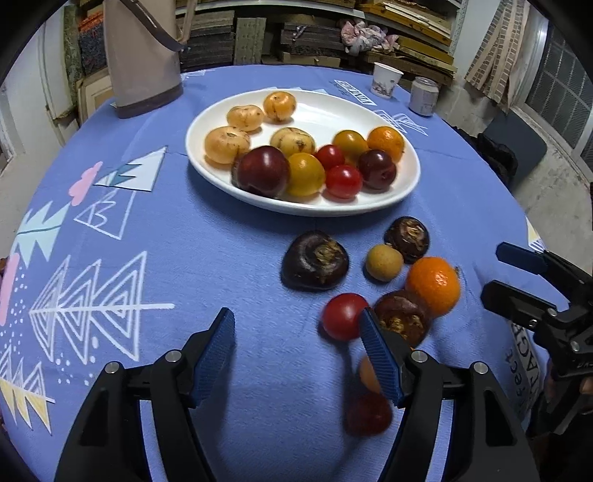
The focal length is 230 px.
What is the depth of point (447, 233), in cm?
20.7
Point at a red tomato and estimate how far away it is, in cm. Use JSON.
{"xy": [342, 315], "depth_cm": 12.5}
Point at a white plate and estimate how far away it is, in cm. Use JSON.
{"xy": [322, 111], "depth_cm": 29.1}
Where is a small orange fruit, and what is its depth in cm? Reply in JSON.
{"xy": [368, 374], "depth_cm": 11.3}
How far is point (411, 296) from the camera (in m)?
0.127
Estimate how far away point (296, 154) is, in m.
0.174
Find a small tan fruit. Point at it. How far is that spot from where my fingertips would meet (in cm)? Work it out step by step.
Where the fingertips would meet: pixel (296, 311), depth: about 13.1 cm
Small tan fruit: pixel (384, 263), depth: about 15.4 cm
Ahead = object depth - fingertip depth = 15.4 - 13.1 = 2.3 cm
Right of the fingertips: about 6.2 cm
Down from the fingertips: about -2.7 cm
Total distance = sqrt(ahead^2 + right^2 + down^2) = sqrt(2.3^2 + 6.2^2 + (-2.7)^2) = 7.1 cm
